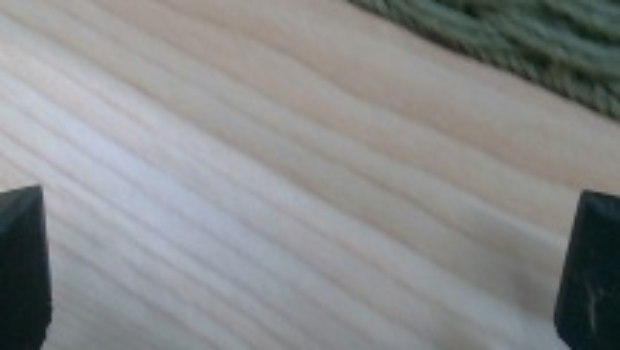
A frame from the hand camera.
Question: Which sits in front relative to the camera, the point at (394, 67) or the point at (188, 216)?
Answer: The point at (188, 216)

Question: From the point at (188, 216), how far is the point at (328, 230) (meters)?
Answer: About 0.028 m

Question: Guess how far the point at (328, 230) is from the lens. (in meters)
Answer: About 0.123 m

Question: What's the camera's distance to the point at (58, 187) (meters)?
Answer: About 0.121 m

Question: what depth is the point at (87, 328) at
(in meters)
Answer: About 0.106 m

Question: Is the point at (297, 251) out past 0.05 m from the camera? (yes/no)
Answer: Yes

